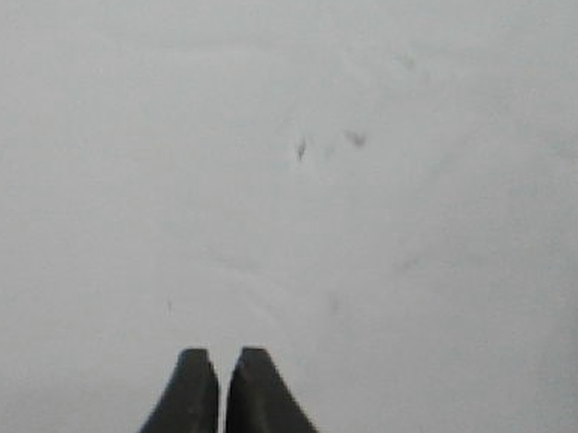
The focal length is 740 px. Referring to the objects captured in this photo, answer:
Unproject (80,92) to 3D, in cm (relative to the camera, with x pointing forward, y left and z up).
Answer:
(22.1, 6.4, 3.8)

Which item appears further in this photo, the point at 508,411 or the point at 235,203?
the point at 508,411

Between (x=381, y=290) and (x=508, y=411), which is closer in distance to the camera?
(x=381, y=290)

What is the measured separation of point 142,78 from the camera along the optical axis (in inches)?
8.72

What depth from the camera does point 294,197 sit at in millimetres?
240

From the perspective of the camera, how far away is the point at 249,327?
10.07 inches

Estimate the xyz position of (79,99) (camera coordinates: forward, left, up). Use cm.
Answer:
(22.2, 6.4, 3.6)

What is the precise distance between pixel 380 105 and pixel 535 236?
0.070 m

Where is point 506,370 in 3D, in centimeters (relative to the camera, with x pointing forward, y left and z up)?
(27.2, -7.6, -5.4)

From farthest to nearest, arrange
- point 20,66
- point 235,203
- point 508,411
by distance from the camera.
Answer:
point 508,411
point 235,203
point 20,66

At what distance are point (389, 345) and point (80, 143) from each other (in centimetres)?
12.6

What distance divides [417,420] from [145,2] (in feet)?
0.571

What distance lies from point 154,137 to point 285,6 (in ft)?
0.185

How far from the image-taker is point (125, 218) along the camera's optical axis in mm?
237

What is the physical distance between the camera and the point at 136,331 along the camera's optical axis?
0.252m

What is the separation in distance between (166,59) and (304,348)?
0.362 ft

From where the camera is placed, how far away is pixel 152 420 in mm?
88

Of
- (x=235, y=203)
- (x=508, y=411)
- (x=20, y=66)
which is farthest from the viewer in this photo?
(x=508, y=411)

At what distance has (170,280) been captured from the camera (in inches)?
9.70

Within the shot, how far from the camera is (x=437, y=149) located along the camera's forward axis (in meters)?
0.239

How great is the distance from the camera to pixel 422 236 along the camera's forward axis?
0.249 m

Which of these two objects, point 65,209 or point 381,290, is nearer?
point 65,209

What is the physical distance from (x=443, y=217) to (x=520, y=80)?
0.159 feet
